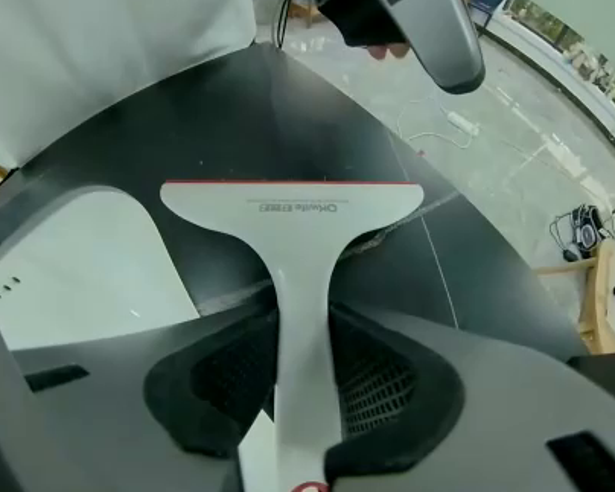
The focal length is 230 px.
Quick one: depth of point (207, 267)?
127 mm
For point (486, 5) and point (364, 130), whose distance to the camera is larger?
point (486, 5)
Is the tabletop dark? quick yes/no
Yes, the tabletop is black or very dark.
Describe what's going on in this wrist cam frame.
A gripper with two black fingers is holding a white squeegee by its handle over a dark tabletop. A white object sits on the left side of the table, and part of a grey and black device is visible at the top with fingertips beside it. The floor beyond the table has a white cable on it and some wooden furniture at the right edge.
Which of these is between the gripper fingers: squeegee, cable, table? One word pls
Squeegee
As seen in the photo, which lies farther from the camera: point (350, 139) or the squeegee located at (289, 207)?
point (350, 139)
